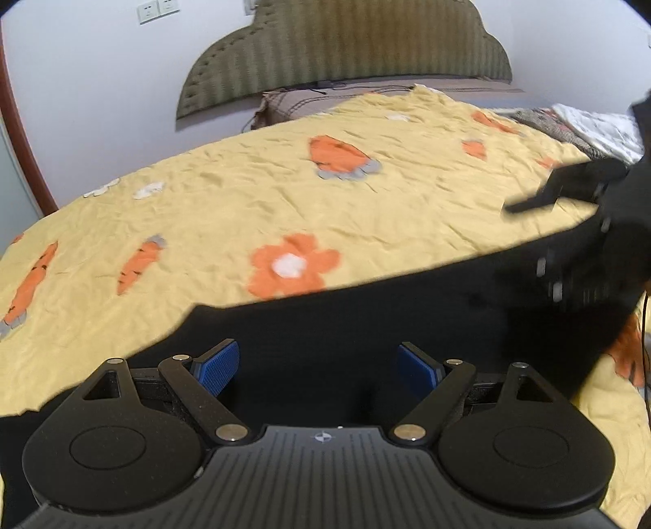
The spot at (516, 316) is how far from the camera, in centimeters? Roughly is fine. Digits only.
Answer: 22
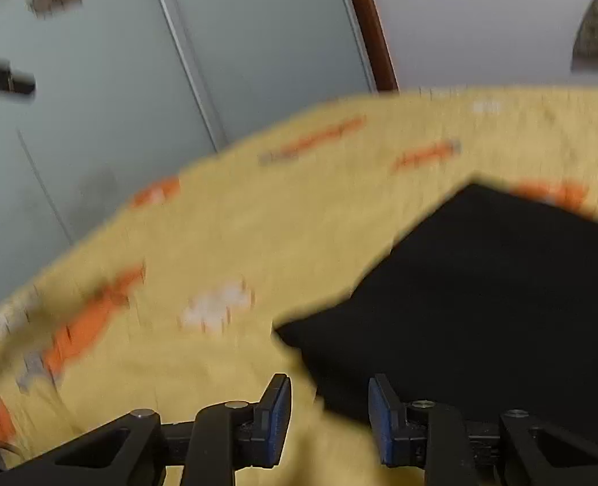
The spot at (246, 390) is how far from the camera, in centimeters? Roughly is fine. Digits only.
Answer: 25
